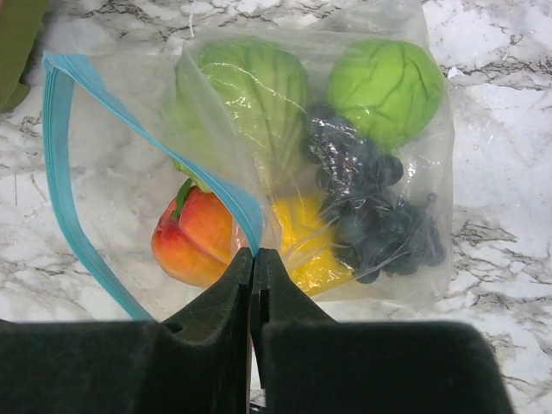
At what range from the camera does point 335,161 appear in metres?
0.218

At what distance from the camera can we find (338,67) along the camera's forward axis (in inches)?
8.60

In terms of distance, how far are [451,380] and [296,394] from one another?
0.51 inches

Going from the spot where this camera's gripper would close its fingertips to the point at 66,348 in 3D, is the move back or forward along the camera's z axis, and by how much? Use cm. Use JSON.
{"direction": "back", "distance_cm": 11.7}

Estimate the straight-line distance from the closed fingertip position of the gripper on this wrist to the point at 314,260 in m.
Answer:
0.088

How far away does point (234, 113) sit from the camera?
0.217m

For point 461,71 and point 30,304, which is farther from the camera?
point 30,304

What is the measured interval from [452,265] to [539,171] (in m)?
0.090

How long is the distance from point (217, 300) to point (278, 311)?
0.64 inches

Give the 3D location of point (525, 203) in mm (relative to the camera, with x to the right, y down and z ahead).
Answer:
(182, -2, 270)

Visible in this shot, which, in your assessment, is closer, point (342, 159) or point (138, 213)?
point (342, 159)

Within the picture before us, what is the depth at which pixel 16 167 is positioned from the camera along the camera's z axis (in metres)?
0.330

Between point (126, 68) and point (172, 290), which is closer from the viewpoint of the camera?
point (126, 68)

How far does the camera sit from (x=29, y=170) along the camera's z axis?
329mm

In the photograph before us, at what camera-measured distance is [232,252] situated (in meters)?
0.240

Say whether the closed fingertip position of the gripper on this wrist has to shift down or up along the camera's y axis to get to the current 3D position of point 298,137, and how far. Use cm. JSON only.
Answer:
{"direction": "up", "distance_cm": 6.0}

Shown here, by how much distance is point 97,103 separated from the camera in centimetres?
30.6

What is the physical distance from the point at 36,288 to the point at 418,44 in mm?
391

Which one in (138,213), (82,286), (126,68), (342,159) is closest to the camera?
(342,159)

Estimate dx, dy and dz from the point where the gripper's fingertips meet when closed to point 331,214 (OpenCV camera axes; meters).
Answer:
(0.040, -0.015, 0.076)

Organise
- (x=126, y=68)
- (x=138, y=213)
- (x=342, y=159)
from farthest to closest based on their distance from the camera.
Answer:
1. (x=138, y=213)
2. (x=126, y=68)
3. (x=342, y=159)

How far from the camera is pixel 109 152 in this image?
1.026ft

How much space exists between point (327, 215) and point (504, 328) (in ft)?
0.607

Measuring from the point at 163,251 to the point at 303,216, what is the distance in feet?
0.319

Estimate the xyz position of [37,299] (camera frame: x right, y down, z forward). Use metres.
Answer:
(-0.229, 0.089, 0.355)

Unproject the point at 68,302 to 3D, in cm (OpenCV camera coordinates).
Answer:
(-19.6, 9.0, 35.0)

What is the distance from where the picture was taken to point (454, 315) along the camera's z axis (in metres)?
0.294
